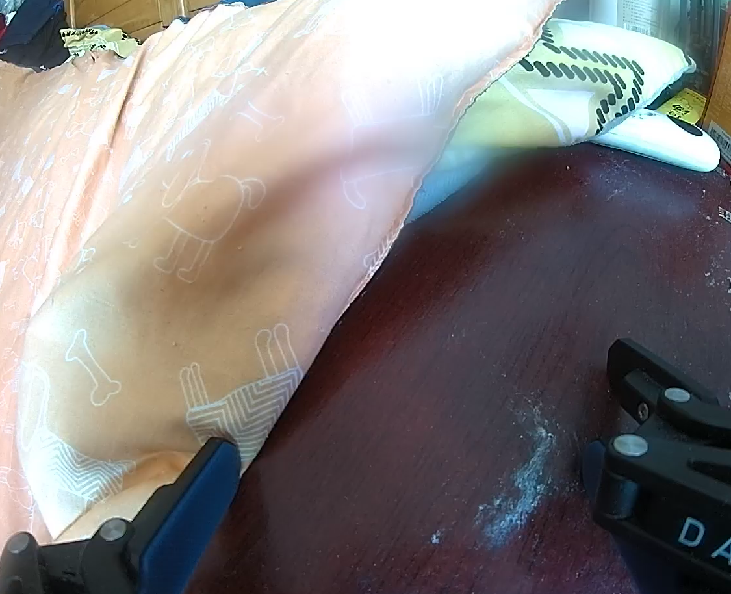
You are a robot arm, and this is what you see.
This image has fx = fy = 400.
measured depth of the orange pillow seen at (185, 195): 11.9 cm
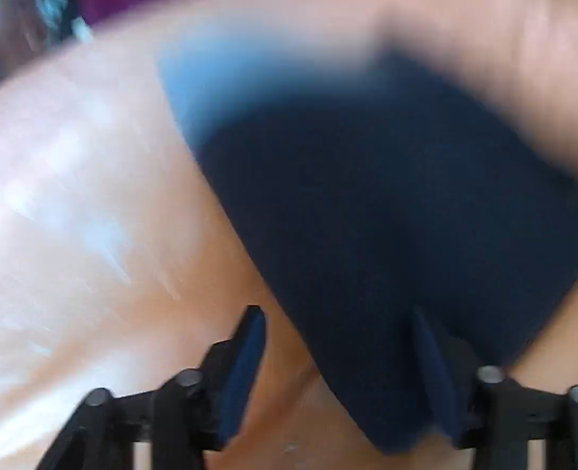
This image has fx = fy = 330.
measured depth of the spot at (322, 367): 14.6 cm
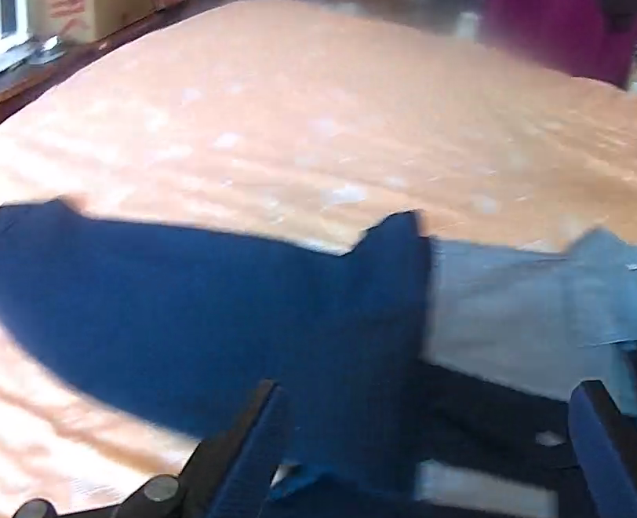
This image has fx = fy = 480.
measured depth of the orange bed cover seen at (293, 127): 57.9 cm
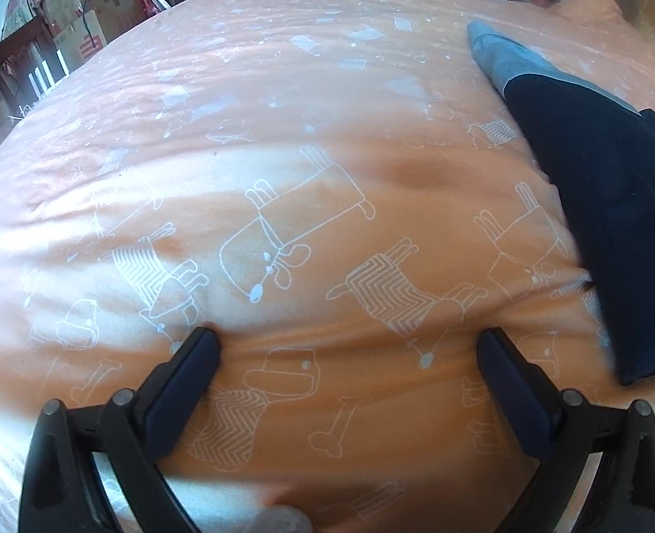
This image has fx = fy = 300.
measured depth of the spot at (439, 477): 7.6 cm
